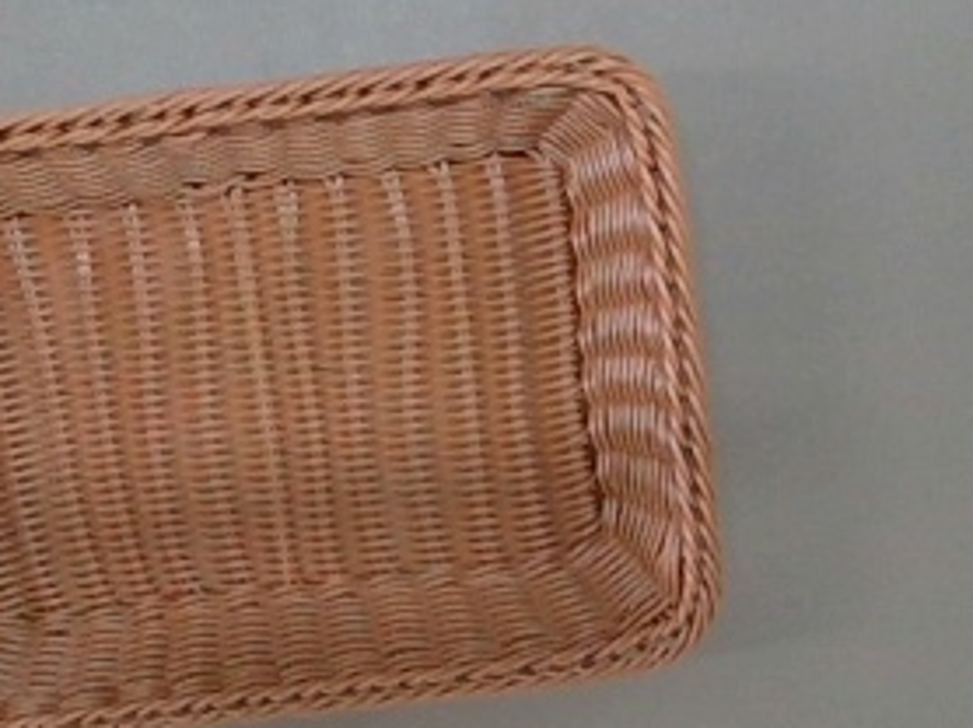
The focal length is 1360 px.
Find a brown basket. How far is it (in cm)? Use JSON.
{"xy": [267, 400], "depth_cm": 56.8}
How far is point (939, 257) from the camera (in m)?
0.57
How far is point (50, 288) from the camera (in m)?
0.56
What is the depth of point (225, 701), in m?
0.53
